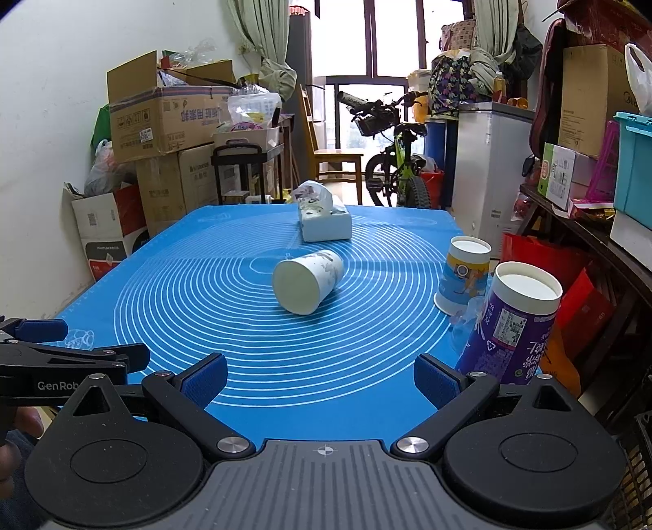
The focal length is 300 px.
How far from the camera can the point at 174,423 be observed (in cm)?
6.5

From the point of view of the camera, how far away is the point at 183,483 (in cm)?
4.2

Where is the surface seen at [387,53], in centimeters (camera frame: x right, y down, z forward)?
(64.7, -239.8, 242.3)

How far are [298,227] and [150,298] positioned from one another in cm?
33.7

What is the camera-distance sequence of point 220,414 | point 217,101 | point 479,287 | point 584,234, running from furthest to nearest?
point 217,101 > point 584,234 > point 479,287 > point 220,414

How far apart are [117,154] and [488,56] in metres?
2.069

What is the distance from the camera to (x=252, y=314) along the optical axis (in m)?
0.371

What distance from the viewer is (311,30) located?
186.4 cm

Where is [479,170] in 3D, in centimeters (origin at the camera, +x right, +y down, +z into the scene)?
(81.3, -61.3, 138.1)

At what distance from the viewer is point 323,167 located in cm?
257.8

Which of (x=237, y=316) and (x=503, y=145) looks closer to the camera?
(x=237, y=316)

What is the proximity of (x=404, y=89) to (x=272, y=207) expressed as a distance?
2.764 meters

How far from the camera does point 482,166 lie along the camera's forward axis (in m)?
1.330

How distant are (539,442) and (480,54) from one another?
2.164 m

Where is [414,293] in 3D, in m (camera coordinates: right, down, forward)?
(0.121, 0.010, 0.403)

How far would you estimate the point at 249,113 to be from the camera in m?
0.922

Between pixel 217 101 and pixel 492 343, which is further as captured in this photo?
pixel 217 101

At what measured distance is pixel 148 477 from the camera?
0.041m

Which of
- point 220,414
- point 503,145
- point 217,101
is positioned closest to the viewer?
point 220,414

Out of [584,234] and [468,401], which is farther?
[584,234]

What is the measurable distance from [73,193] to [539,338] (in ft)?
5.143

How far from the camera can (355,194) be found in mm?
2341

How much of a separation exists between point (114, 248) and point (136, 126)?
0.540 metres
